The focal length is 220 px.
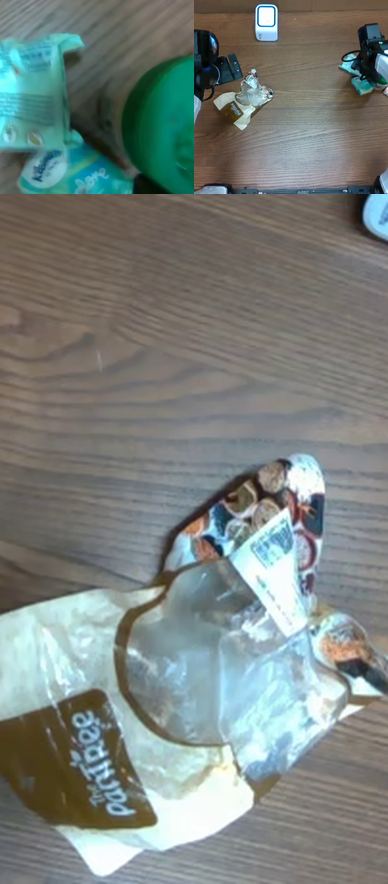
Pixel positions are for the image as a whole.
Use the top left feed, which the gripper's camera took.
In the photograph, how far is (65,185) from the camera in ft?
0.45

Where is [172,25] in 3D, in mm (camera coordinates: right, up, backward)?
(57, 55, -183)

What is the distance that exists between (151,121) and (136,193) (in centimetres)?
3.0

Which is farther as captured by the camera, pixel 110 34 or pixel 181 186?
pixel 110 34

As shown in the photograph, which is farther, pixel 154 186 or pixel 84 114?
pixel 84 114

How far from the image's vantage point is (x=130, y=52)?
178 mm

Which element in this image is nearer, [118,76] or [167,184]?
[167,184]

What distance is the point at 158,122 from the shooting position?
0.10 meters

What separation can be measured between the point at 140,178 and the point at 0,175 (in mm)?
122

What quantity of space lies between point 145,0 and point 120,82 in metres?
0.07

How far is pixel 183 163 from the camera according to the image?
98mm

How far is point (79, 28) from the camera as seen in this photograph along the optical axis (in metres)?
0.17

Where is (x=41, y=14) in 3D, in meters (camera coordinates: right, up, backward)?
(-0.042, 0.063, -0.165)

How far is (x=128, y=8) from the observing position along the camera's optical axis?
0.18 m

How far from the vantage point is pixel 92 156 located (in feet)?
0.48

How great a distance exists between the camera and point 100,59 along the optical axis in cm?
17.4

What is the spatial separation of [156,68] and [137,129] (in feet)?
0.09
